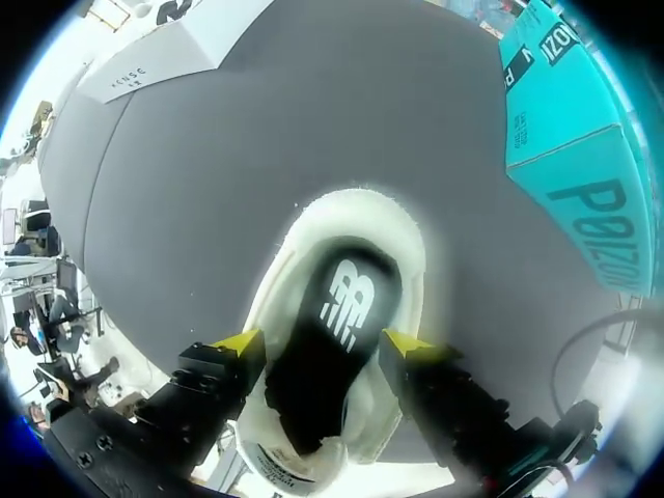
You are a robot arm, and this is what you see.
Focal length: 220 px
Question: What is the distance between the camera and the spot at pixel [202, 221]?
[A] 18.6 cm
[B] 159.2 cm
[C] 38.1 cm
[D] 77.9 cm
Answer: [A]

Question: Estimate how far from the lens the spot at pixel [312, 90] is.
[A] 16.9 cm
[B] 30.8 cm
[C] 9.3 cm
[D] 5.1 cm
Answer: [A]

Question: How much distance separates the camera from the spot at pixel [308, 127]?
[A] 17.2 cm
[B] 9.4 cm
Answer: [A]

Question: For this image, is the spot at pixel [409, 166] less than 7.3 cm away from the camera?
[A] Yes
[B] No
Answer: [B]

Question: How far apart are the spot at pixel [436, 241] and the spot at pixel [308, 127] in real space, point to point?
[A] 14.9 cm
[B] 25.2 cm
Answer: [A]

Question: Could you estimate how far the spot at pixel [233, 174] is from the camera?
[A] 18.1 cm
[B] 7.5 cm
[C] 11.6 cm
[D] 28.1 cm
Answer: [A]

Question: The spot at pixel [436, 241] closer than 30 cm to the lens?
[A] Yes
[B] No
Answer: [A]

